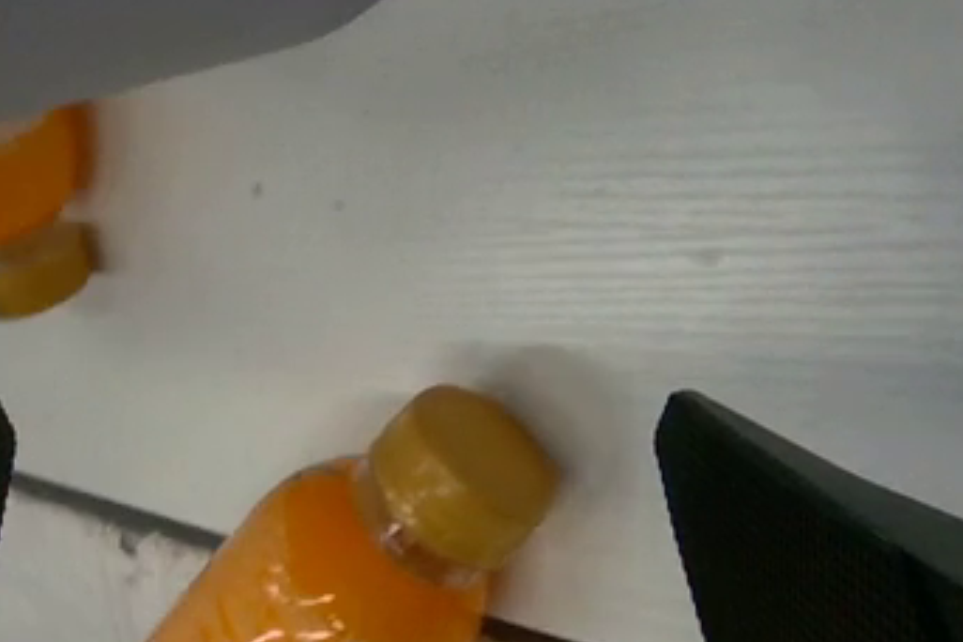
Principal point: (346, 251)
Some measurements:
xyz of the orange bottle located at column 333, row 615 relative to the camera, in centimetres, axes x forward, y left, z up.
(24.3, 0.3, -8.0)
